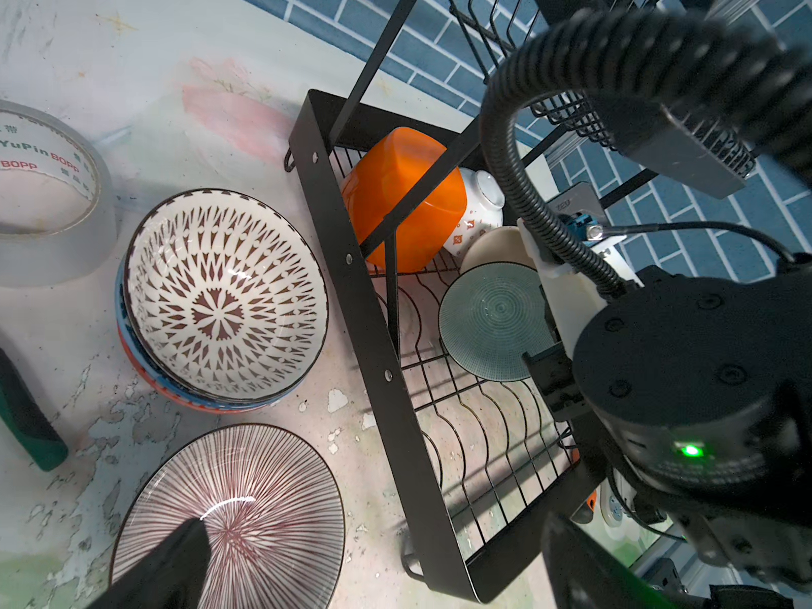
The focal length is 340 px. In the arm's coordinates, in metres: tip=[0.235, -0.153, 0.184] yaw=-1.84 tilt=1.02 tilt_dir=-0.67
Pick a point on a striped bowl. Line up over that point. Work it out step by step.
Striped bowl: at (257, 501)
Where the gripper would land: (230, 518)
Gap right in the image ≈ 0.015 m
Gap up in the image ≈ 0.009 m
Image right, in the arm's axes = (cos(yaw), sin(yaw)) = (cos(-1.84), sin(-1.84)) = (-0.266, -0.964)
Image up, in the arm's axes = (-sin(yaw), cos(yaw)) = (0.964, -0.266)
Move = gap right · image right + gap up · image up = 0.015 · (-0.266, -0.964) + 0.009 · (0.964, -0.266) = (0.005, -0.017) m
New position = tip + move = (0.235, -0.153) + (0.005, -0.017) = (0.240, -0.170) m
Length of the move = √(0.005² + (-0.017)²) = 0.018 m
Lined up before the move (within 0.02 m)? 0.018 < 0.02, so yes
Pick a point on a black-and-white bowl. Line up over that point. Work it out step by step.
Black-and-white bowl: at (220, 301)
Where the gripper would land: (230, 518)
Gap right in the image ≈ -0.034 m
Gap up in the image ≈ 0.122 m
Image right, in the arm's axes = (cos(yaw), sin(yaw)) = (cos(-1.84), sin(-1.84)) = (-0.266, -0.964)
Image up, in the arm's axes = (-sin(yaw), cos(yaw)) = (0.964, -0.266)
Move = gap right · image right + gap up · image up = -0.034 · (-0.266, -0.964) + 0.122 · (0.964, -0.266) = (0.127, 0.000) m
New position = tip + move = (0.235, -0.153) + (0.127, 0.000) = (0.362, -0.153) m
Length of the move = √(0.127² + 0.000²) = 0.127 m
Lined up before the move (within 0.02 m)? 0.127 ≥ 0.02, so no
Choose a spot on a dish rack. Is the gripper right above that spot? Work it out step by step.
Dish rack: at (367, 316)
Where the gripper would land: (230, 518)
Gap right in the image ≈ 0.072 m
Gap up in the image ≈ 0.133 m
Image right, in the arm's axes = (cos(yaw), sin(yaw)) = (cos(-1.84), sin(-1.84)) = (-0.266, -0.964)
Image up, in the arm's axes = (-sin(yaw), cos(yaw)) = (0.964, -0.266)
Move = gap right · image right + gap up · image up = 0.072 · (-0.266, -0.964) + 0.133 · (0.964, -0.266) = (0.109, -0.105) m
New position = tip + move = (0.235, -0.153) + (0.109, -0.105) = (0.344, -0.258) m
Length of the move = √(0.109² + (-0.105)²) = 0.151 m
Lined up (within 0.02 m)? 0.151 ≥ 0.02, so no
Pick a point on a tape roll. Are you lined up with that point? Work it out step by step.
Tape roll: at (3, 194)
Where the gripper would land: (230, 518)
Gap right in the image ≈ -0.168 m
Gap up in the image ≈ 0.180 m
Image right, in the arm's axes = (cos(yaw), sin(yaw)) = (cos(-1.84), sin(-1.84)) = (-0.266, -0.964)
Image up, in the arm's axes = (-sin(yaw), cos(yaw)) = (0.964, -0.266)
Move = gap right · image right + gap up · image up = -0.168 · (-0.266, -0.964) + 0.180 · (0.964, -0.266) = (0.218, 0.114) m
New position = tip + move = (0.235, -0.153) + (0.218, 0.114) = (0.453, -0.039) m
Length of the move = √(0.218² + 0.114²) = 0.246 m
Lined up (within 0.02 m)? 0.246 ≥ 0.02, so no
